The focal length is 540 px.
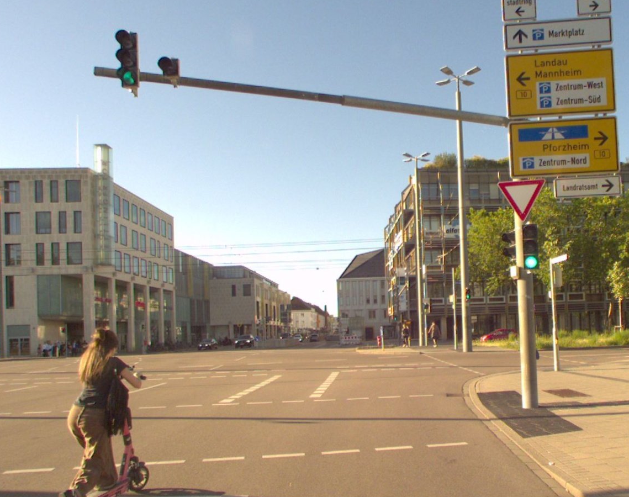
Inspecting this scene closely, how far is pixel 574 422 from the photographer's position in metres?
7.16

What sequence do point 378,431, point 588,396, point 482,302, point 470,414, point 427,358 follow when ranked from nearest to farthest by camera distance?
point 378,431
point 470,414
point 588,396
point 427,358
point 482,302

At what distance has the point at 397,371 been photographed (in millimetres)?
17419

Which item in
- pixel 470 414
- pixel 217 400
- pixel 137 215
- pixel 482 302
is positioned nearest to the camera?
pixel 470 414

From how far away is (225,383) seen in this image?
15987 millimetres

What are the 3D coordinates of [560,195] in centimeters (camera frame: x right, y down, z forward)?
(440, -92, 922)

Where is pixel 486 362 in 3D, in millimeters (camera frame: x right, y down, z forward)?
(6847, 4410, 20130)

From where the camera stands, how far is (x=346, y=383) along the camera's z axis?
47.1 ft

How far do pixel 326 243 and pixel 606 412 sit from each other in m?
25.9

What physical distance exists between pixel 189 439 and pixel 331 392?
5398 mm

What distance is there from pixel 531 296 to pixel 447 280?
9.95 m

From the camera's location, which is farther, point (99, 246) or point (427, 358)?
point (99, 246)

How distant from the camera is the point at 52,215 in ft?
214

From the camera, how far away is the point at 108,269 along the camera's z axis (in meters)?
68.5

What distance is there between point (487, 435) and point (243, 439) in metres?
3.38

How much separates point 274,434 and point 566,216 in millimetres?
55292

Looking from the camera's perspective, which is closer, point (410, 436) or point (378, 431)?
point (410, 436)

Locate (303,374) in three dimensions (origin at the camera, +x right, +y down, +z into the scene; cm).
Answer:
(-28, 422, 1792)

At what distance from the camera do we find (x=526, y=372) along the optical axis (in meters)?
15.6

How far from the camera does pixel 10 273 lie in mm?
64231

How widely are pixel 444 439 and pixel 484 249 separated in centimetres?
5070

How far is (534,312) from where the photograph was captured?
216 feet

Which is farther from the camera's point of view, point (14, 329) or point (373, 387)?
point (14, 329)
